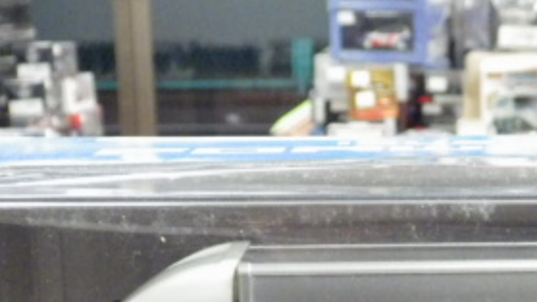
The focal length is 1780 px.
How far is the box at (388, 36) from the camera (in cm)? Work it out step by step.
Opposite edges: (329, 36), (446, 36)
Real size ~ 18.0 cm
Apparent size = 446 - 329 = 117 px
Depth = focal length * real size / apparent size = 1780 * 18.0 / 117 = 273.8 cm
